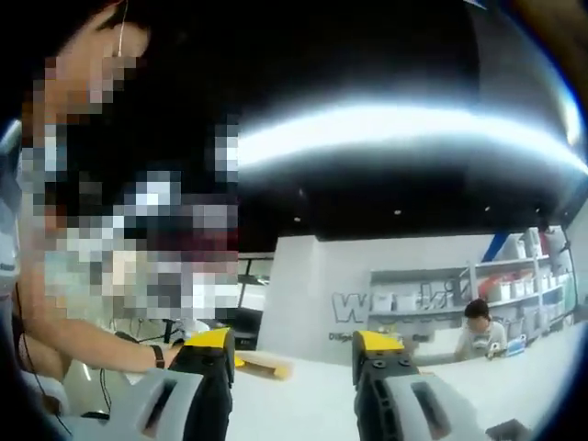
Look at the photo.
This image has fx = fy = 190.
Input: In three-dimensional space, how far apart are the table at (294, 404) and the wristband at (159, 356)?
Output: around 0.36m
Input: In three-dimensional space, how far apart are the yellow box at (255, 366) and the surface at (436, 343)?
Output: around 2.23m
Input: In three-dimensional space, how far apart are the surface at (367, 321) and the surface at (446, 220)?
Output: around 2.22m
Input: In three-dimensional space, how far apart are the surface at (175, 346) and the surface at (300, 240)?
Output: around 3.41m
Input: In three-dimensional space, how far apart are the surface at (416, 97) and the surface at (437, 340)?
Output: around 2.69m
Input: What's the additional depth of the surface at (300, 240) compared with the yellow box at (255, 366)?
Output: around 3.09m
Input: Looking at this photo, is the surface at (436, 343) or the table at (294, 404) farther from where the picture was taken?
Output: the surface at (436, 343)
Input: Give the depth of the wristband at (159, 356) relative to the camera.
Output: around 0.32m
